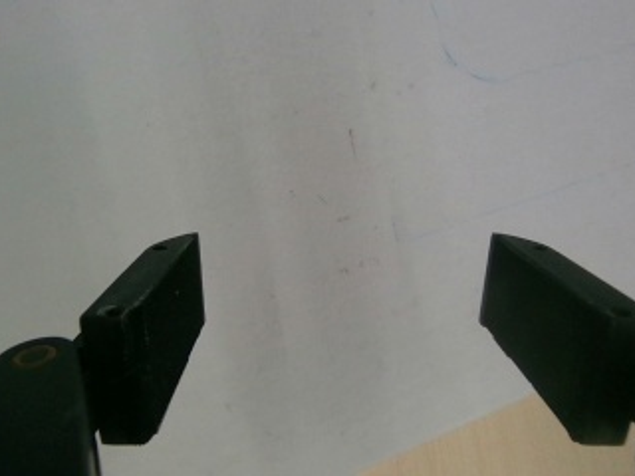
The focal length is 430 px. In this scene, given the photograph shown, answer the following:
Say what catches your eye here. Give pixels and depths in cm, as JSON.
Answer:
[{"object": "white sheet", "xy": [300, 127], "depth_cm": 21.4}]

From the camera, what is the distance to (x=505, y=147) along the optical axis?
0.825 ft

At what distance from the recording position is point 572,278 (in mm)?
80

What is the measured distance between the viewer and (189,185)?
20.1 centimetres

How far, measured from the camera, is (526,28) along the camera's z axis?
0.25 m

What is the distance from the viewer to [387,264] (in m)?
0.24

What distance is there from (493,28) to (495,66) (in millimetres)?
20

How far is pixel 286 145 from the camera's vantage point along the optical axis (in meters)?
0.21

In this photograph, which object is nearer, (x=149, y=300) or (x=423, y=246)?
(x=149, y=300)

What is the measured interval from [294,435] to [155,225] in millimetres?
133

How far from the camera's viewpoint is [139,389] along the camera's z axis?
0.07 meters

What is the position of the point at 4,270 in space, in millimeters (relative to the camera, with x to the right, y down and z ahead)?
(-136, 14, 181)

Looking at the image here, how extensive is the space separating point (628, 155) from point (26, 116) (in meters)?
0.34

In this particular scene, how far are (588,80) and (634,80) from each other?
0.117 ft

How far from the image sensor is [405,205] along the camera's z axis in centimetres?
23.6

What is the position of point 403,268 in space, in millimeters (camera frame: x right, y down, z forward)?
(47, 17, 240)

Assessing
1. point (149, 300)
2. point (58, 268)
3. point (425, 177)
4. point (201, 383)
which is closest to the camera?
point (149, 300)

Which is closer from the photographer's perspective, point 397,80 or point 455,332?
point 397,80
